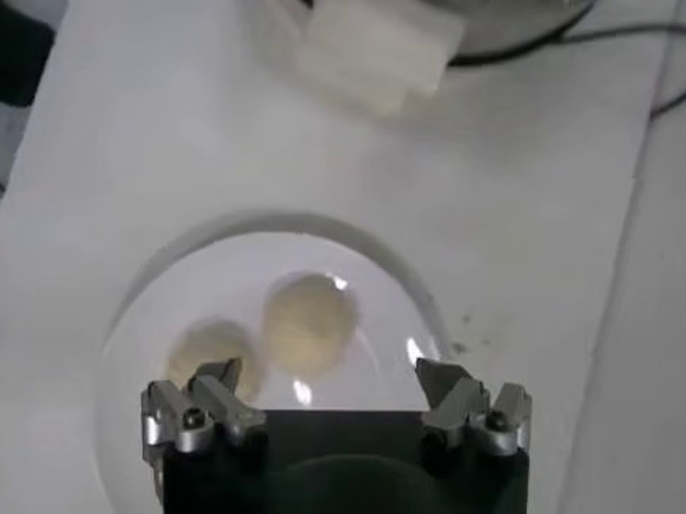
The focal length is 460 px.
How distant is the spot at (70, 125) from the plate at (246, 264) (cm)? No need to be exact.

roughly 19 cm

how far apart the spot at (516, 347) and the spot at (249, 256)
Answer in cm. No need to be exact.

roughly 27 cm

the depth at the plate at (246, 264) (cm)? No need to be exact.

roughly 39 cm

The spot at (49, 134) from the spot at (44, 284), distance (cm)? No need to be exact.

roughly 13 cm

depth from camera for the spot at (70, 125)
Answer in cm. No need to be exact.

roughly 38 cm

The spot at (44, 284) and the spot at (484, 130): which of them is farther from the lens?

the spot at (484, 130)

